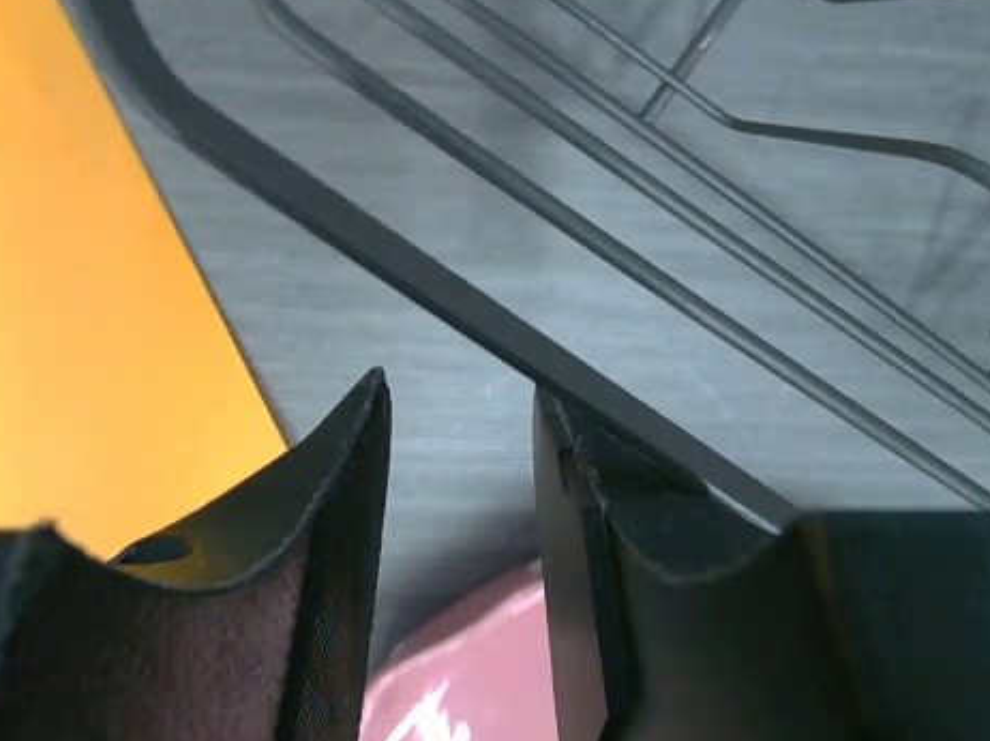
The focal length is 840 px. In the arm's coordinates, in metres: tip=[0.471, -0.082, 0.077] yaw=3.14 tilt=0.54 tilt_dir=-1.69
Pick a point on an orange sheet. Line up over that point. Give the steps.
Orange sheet: at (20, 356)
Spot straight below the gripper: (452, 277)
Error right in the picture ≈ -0.106 m
Error up in the picture ≈ -0.018 m
Picture right, in the arm's axes = (cos(yaw), sin(yaw)) = (cos(3.14), sin(3.14)) = (-1.000, 0.002)
Picture up, in the arm's axes = (-sin(yaw), cos(yaw)) = (-0.002, -1.000)
Move = error right × picture right + error up × picture up = -0.106 × (-1.000, 0.002) + (-0.018) × (-0.002, -1.000) = (0.106, 0.018) m
Target = tip + move = (0.471, -0.082) + (0.106, 0.018) = (0.577, -0.064) m
Length of the move = √(0.106² + 0.018²) = 0.108 m
Already lined up (within 0.02 m)? 0.108 ≥ 0.02, so no
